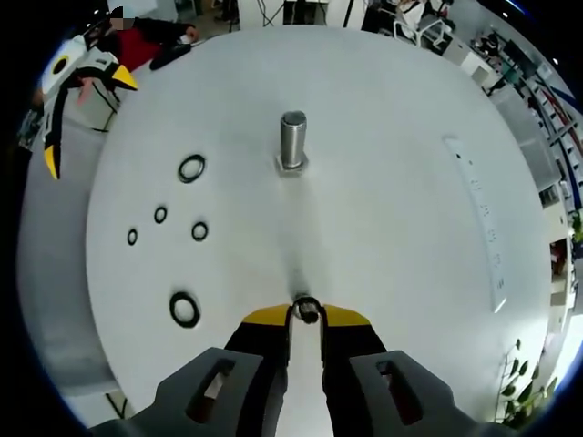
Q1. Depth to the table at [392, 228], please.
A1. roughly 174 mm

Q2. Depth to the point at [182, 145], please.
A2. roughly 187 mm

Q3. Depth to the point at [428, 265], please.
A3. roughly 166 mm

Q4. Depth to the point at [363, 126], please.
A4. roughly 207 mm

